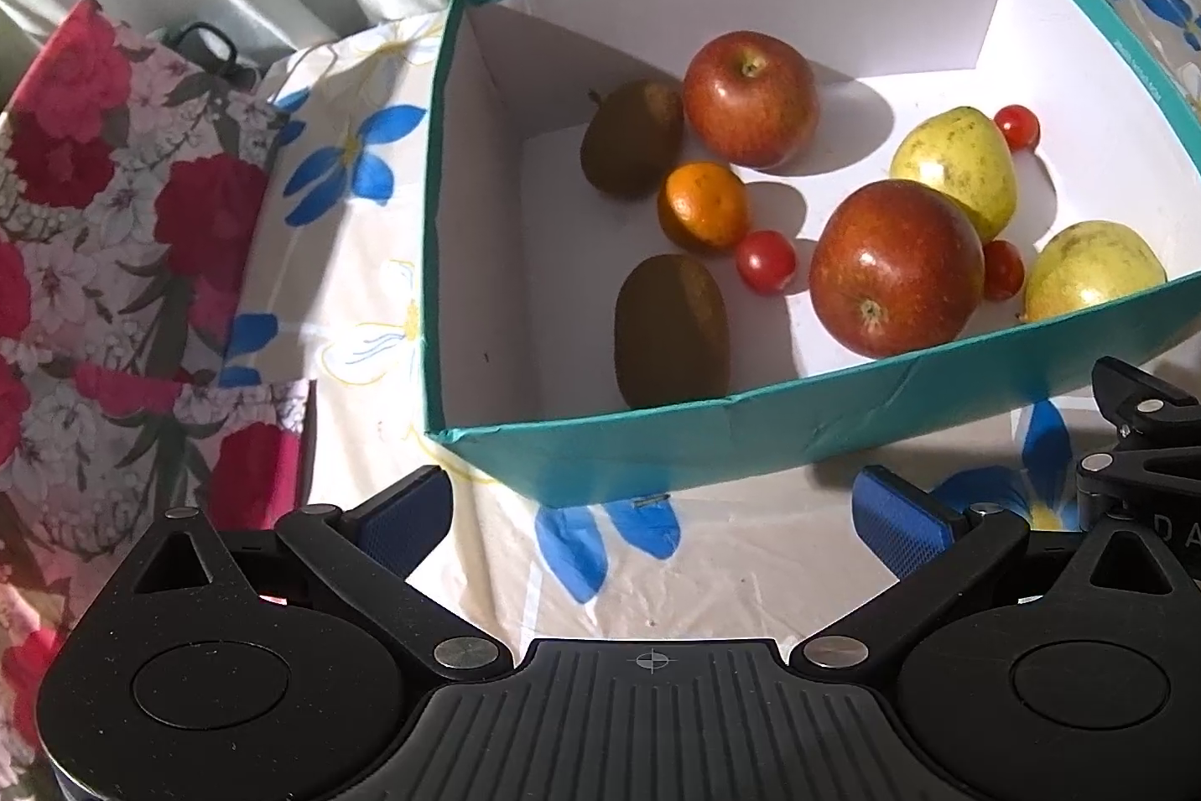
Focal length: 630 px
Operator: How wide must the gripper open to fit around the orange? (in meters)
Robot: 0.039 m
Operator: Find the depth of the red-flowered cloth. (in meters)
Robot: 0.260 m
